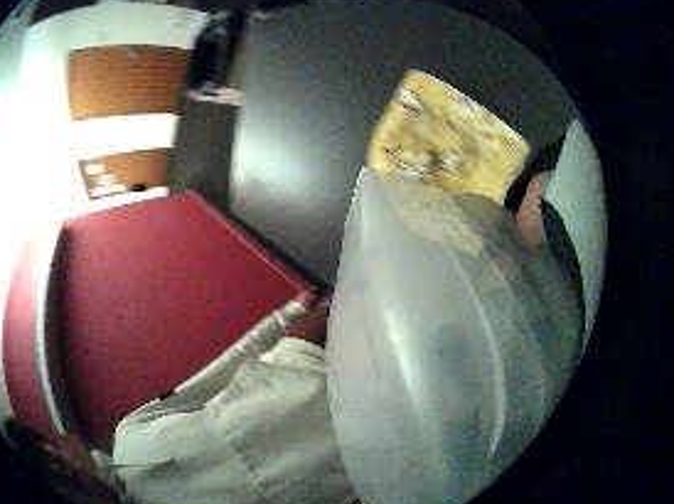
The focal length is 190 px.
Query: Need to know if the surface at (298,372) is further from the camera than the surface at (121,254).
Result: no
Query: Is the surface at (207,227) more distant from the camera than 500 cm?
Result: no
Query: distance from camera to the surface at (198,136) (cm)?
Result: 198 cm, roughly.
Query: Estimate the camera's range to the surface at (121,220). Measure in cm.
Result: The depth is 128 cm.
Query: Depth of the surface at (252,192) from the viewer (cm)?
Result: About 53 cm.
Query: The surface at (348,82) — depth (cm)?
Result: Looks like 31 cm.
